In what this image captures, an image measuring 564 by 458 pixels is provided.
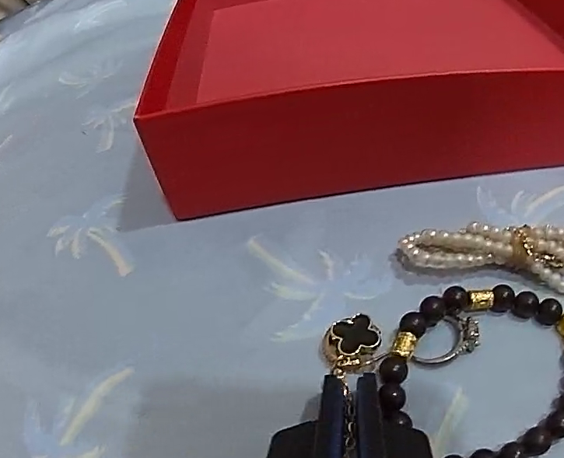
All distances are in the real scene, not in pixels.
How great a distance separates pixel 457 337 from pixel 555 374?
32 millimetres

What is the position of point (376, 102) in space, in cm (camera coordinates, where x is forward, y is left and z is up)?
(15.3, -3.1, 4.3)

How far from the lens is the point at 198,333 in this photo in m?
0.148

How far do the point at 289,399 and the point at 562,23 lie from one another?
0.289 meters

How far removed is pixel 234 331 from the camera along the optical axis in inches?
5.77

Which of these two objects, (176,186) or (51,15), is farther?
(51,15)

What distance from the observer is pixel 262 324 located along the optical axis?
0.482ft

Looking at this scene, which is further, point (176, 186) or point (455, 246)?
point (176, 186)

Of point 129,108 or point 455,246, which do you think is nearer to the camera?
point 455,246

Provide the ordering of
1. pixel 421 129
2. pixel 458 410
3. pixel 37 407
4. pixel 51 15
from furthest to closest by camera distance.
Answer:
pixel 51 15, pixel 421 129, pixel 37 407, pixel 458 410

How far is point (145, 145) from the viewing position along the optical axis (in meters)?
0.158

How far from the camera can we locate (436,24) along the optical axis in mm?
281

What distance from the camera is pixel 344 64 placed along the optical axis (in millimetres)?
254

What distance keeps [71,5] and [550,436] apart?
0.465m

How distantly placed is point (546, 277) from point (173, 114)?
0.430 feet

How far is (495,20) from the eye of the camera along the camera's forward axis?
0.281 m

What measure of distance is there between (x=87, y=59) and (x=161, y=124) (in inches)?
8.62

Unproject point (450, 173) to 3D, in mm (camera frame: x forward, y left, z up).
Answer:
(177, -65, 23)

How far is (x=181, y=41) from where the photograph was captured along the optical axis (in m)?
0.231

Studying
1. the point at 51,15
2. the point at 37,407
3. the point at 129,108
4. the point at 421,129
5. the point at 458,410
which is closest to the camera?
the point at 458,410

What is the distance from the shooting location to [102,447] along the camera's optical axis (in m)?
0.124

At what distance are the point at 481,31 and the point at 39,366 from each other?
301 millimetres

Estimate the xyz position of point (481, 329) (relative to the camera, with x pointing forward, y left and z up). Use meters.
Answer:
(0.132, -0.060, -0.030)
